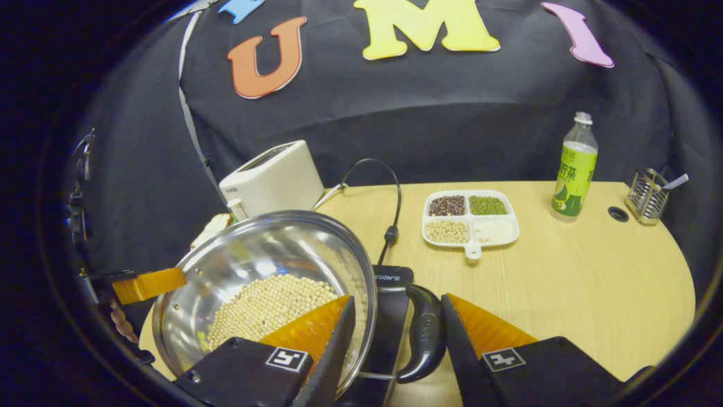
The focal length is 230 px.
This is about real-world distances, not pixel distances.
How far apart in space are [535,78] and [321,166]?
696mm

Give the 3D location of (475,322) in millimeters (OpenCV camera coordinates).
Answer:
(57, 71, 91)

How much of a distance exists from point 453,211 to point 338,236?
249 mm

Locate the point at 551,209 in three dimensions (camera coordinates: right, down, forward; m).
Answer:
(0.343, 0.007, 0.303)

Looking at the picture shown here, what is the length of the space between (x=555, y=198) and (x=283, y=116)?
742 mm

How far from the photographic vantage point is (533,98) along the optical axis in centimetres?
39.1

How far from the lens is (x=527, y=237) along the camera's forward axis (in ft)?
0.917

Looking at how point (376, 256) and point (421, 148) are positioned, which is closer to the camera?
point (376, 256)

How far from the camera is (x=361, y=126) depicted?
0.600 meters

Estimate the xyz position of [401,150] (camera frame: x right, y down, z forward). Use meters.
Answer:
(0.108, -0.170, 0.608)

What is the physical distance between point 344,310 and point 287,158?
0.393 metres

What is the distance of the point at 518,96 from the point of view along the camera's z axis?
409 mm

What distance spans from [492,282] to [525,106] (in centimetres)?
51.1

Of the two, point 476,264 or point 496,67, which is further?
point 496,67

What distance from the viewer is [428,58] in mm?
444

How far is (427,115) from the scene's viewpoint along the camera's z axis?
530 millimetres

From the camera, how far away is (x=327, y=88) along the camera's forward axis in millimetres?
557

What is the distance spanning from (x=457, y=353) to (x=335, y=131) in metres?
0.646

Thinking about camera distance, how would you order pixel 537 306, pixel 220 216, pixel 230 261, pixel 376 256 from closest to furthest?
pixel 537 306, pixel 230 261, pixel 376 256, pixel 220 216

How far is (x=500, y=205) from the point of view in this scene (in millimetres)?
350

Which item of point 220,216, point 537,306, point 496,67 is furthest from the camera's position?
point 220,216

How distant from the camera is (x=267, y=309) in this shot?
213 millimetres

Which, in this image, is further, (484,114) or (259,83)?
(259,83)
